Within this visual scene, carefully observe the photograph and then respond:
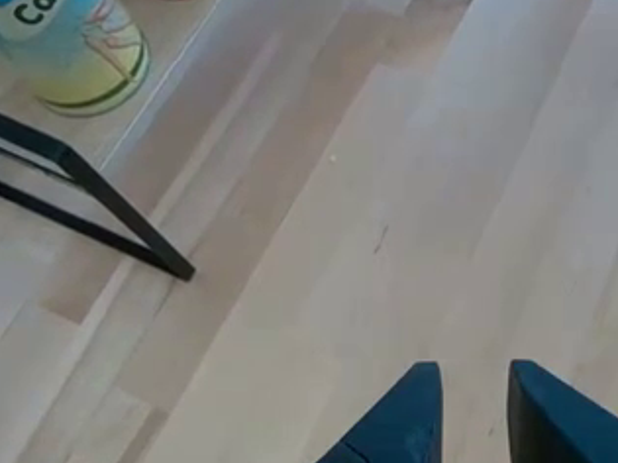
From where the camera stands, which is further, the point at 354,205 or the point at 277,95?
the point at 277,95

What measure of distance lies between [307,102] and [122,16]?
199 millimetres

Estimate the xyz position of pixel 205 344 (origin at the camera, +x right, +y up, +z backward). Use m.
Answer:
(-0.072, -0.080, -0.460)

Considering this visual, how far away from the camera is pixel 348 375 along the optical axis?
0.43 meters

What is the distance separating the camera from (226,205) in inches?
19.77

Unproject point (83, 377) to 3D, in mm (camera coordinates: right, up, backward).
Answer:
(-155, -103, -466)

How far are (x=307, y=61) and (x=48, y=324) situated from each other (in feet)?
0.94

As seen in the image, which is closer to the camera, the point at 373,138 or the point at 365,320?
the point at 365,320

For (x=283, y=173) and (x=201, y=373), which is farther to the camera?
(x=283, y=173)

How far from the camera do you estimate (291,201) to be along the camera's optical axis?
49.5 cm

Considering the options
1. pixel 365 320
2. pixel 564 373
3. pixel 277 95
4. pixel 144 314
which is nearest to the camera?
pixel 564 373

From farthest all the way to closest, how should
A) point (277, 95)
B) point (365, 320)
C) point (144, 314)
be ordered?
point (277, 95)
point (144, 314)
point (365, 320)

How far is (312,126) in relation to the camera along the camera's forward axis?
1.702ft

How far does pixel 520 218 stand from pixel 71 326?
336 mm

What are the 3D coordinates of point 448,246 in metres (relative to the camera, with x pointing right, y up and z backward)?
(0.103, -0.011, -0.459)

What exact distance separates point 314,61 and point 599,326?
311mm

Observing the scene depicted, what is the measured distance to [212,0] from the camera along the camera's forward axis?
1.276 ft

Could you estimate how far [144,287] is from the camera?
1.594 feet

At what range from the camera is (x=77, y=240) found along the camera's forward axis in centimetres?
51.1

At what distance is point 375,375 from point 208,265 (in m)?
0.15

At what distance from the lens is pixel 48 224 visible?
0.52 metres

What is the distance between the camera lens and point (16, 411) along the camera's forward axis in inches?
18.26

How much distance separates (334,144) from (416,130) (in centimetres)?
6.6
